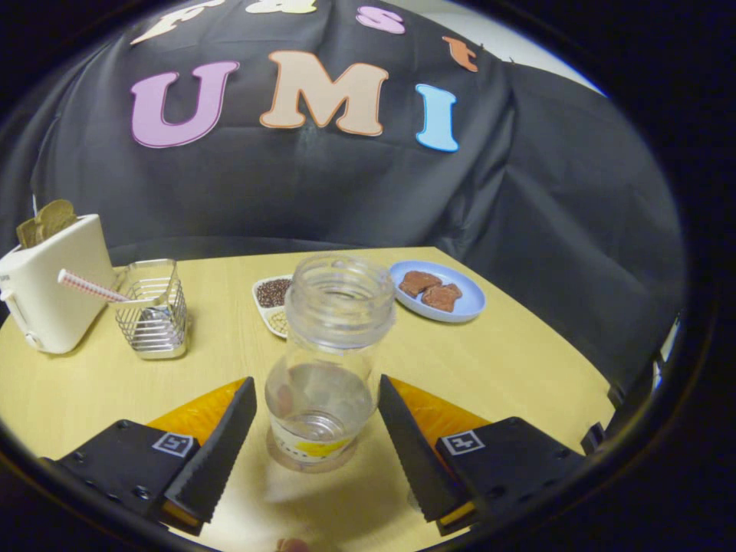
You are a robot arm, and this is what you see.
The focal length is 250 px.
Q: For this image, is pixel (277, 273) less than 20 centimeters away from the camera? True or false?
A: False.
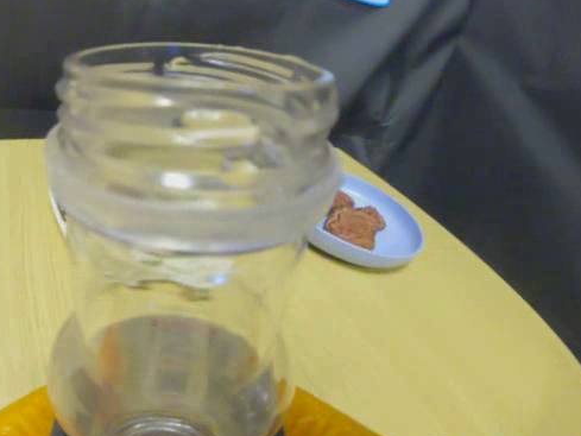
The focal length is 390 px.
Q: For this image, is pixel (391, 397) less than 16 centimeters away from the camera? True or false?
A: False.
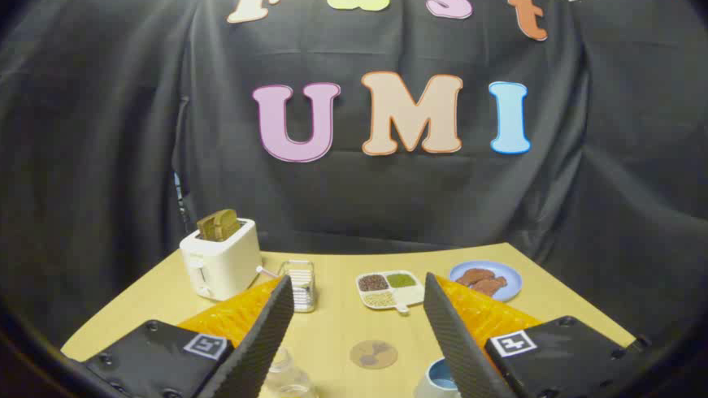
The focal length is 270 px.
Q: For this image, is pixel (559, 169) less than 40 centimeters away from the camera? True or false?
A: False.
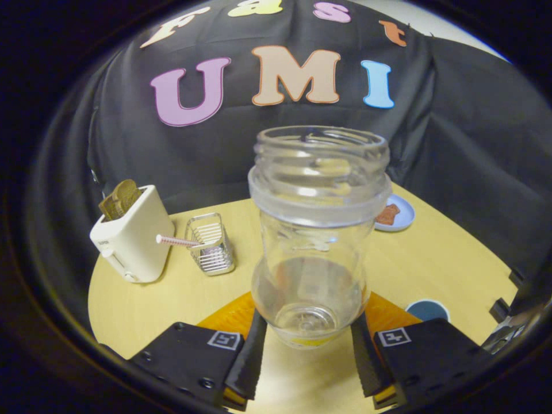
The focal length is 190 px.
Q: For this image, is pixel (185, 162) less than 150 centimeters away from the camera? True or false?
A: True.
